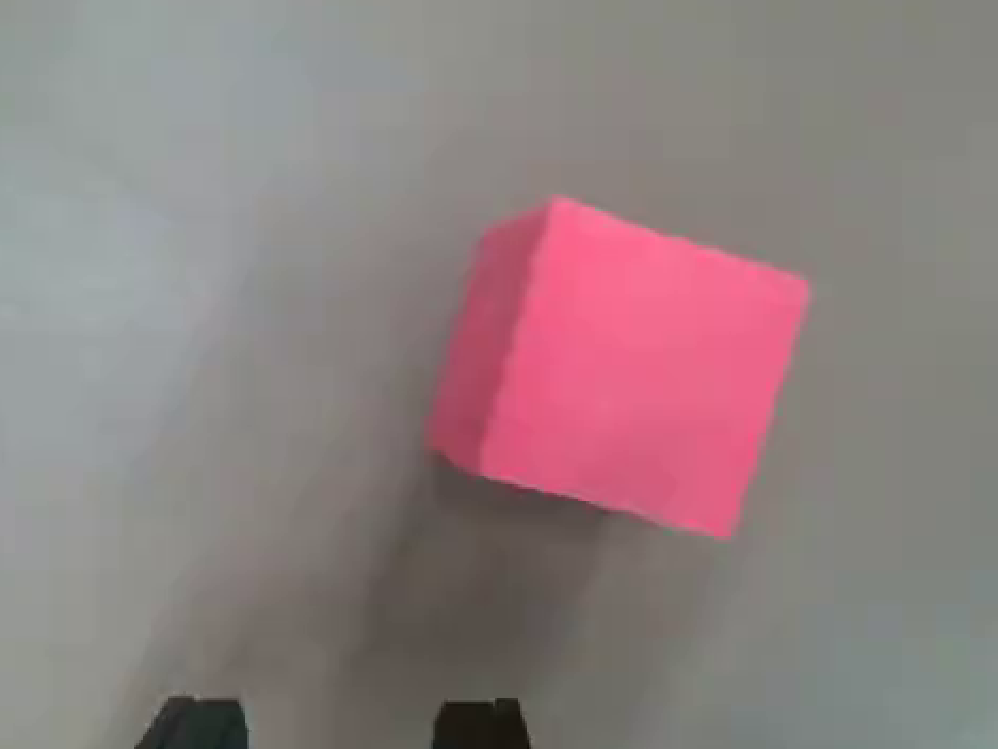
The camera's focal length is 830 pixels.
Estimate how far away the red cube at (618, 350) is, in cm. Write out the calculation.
Real size ≈ 5.8 cm
Opposite edges: (573, 499), (655, 232)
Size in the image = √((655 − 573)² + (499 − 232)²) = 279 px
Depth = focal length × real size ÷ size in the image = 830 × 5.8 ÷ 279 = 17.3 cm
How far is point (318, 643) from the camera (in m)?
0.238
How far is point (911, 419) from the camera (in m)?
0.254
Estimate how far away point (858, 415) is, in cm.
25.1
